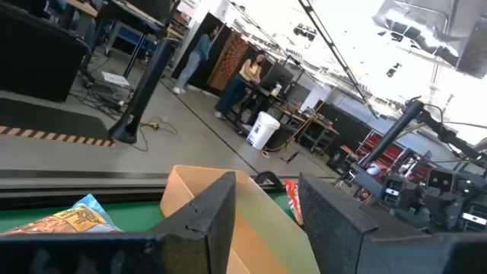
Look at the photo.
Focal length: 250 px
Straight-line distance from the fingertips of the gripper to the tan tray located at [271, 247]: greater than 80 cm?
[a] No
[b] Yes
a
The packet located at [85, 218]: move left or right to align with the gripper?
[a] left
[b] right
b
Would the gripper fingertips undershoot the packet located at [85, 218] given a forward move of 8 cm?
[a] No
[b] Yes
b
